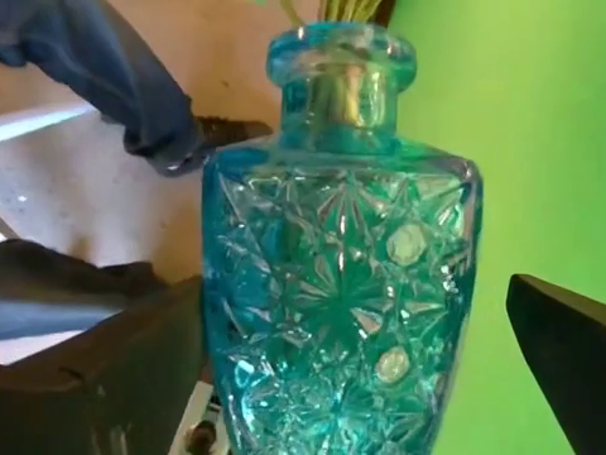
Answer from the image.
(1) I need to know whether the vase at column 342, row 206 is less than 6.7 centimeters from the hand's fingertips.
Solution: yes
